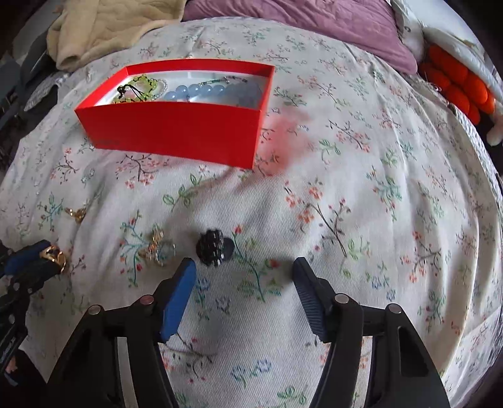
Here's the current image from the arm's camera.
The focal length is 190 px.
- pos of the black charm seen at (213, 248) relative to cam, x right, y down, z forward, in inches
= (-0.7, 0.8, 4.4)
